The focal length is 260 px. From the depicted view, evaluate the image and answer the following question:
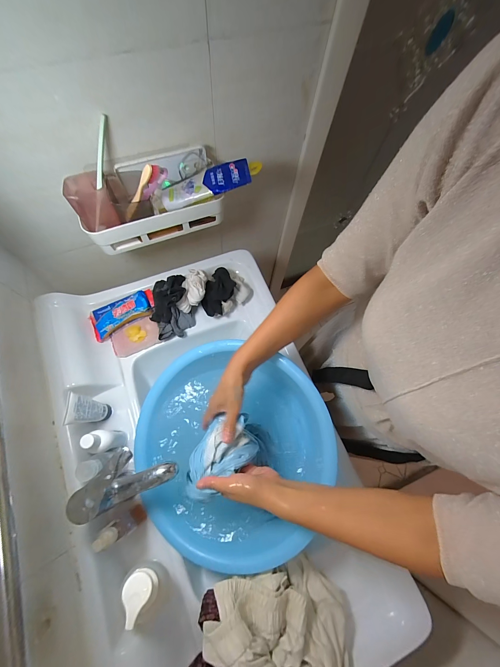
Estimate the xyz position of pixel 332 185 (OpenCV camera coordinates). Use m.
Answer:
(0.294, -0.529, 0.948)

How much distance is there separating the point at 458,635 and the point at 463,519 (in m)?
0.476

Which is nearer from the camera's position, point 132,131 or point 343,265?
point 343,265

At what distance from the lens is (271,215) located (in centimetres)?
75.1

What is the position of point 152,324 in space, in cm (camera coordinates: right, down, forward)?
(-22.4, -2.2, 60.5)

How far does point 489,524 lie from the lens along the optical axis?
9.83 inches

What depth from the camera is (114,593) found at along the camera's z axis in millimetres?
419

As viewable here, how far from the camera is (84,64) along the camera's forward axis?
35.2 centimetres

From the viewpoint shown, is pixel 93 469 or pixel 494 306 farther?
pixel 93 469

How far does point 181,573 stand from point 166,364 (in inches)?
15.74

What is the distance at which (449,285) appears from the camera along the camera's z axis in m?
0.212

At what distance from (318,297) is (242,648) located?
0.485 m

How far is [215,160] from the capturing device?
530 millimetres

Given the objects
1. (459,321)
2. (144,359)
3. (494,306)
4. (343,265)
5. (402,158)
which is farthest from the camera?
(144,359)

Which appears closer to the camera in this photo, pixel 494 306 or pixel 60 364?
pixel 494 306

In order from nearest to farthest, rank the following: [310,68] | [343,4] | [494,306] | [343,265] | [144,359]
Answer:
[494,306] → [343,265] → [343,4] → [310,68] → [144,359]

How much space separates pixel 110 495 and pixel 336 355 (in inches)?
17.62

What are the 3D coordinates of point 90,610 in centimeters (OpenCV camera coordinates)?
(-23.5, 40.8, 39.0)

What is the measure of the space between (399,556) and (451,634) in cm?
44.1

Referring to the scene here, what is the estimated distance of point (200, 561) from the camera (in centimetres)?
44.2

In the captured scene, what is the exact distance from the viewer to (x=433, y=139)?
207 millimetres

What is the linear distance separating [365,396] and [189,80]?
58.6 centimetres

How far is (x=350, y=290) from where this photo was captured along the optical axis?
0.372 metres
